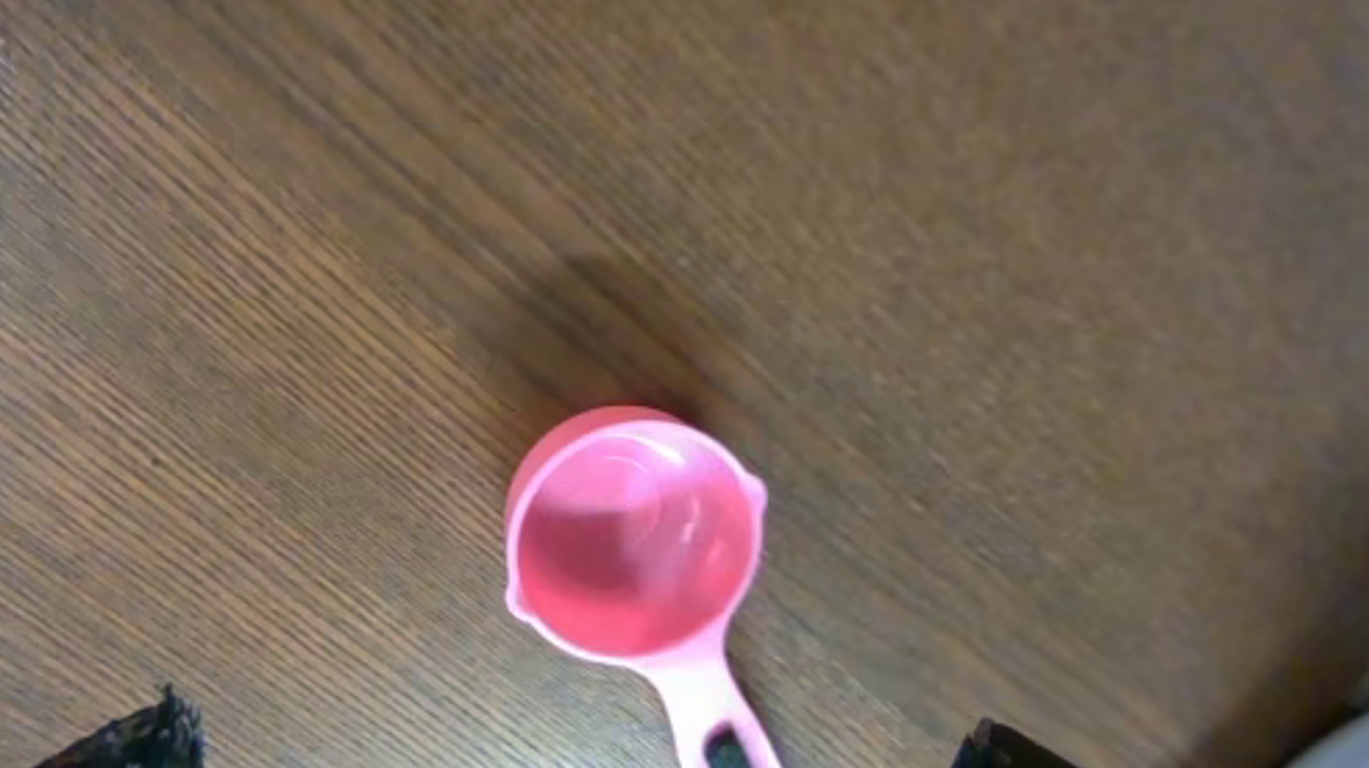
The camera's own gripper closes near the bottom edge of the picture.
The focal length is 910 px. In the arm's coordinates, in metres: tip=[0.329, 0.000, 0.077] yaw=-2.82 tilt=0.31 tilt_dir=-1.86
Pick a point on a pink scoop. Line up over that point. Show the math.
Pink scoop: at (635, 499)
Spot straight below the gripper: (518, 566)
Gap right in the image ~ 0.026 m
Gap up in the image ~ 0.005 m
Image right, in the arm's axes = (cos(yaw), sin(yaw)) = (cos(-2.82), sin(-2.82)) = (-0.949, -0.316)
Image up, in the arm's axes = (-sin(yaw), cos(yaw)) = (0.316, -0.949)
Move = gap right * image right + gap up * image up = 0.026 * (-0.949, -0.316) + 0.005 * (0.316, -0.949) = (-0.023, -0.013) m
Target = tip + move = (0.329, 0.000) + (-0.023, -0.013) = (0.306, -0.013) m
Distance to move = sqrt((-0.023)**2 + (-0.013)**2) = 0.026 m
Lined up before moving (within 0.02 m)? 0.026 >= 0.02, so no
